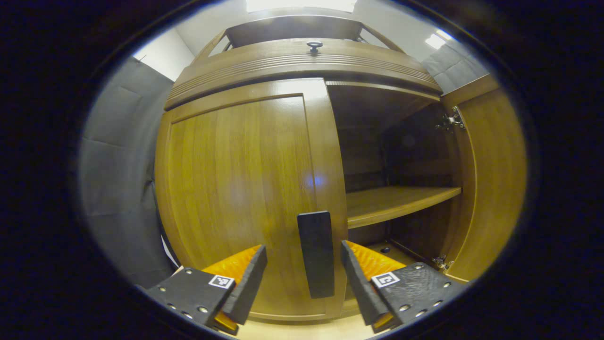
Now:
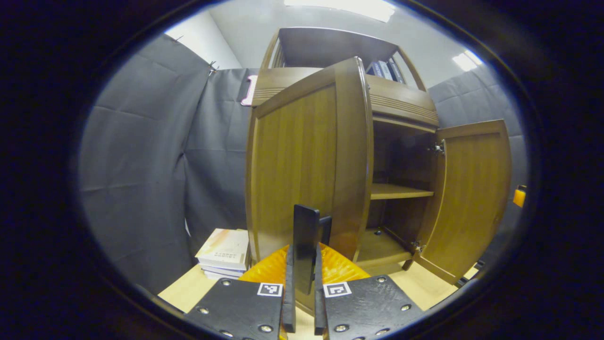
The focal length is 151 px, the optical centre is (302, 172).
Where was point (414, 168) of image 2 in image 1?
[422, 159]
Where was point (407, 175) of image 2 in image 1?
[414, 171]
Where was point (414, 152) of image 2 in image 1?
[417, 136]
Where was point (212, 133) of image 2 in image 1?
hidden
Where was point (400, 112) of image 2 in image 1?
[383, 70]
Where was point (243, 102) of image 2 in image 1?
hidden
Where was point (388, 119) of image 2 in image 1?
[366, 81]
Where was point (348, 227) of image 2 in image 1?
moved
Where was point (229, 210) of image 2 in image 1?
hidden
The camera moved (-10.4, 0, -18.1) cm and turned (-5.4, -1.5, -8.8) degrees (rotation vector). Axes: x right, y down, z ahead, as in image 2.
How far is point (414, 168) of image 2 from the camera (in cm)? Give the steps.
Match in image 1: (422, 159)
Lens distortion: too large to triangulate
Depth by eye ≈ 50.4 cm
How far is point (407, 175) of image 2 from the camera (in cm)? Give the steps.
Match in image 1: (414, 171)
Lens distortion: too large to triangulate
Depth by eye ≈ 55.2 cm
